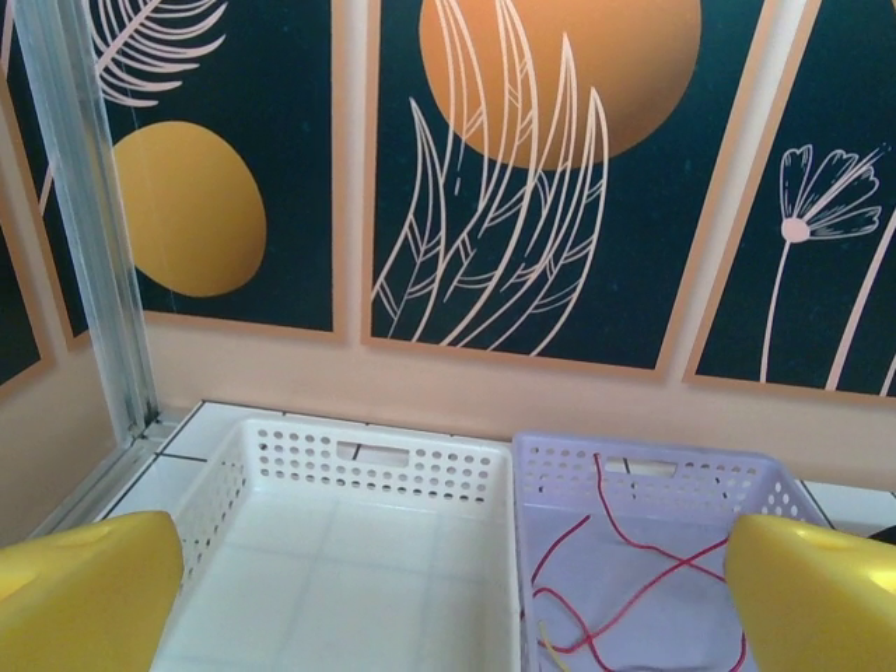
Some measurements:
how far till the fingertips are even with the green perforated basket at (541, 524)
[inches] I don't see any green perforated basket in this image.
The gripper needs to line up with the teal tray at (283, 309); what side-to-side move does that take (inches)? I don't see a teal tray.
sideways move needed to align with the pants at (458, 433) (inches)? I can't tell, because I don't see any pants.
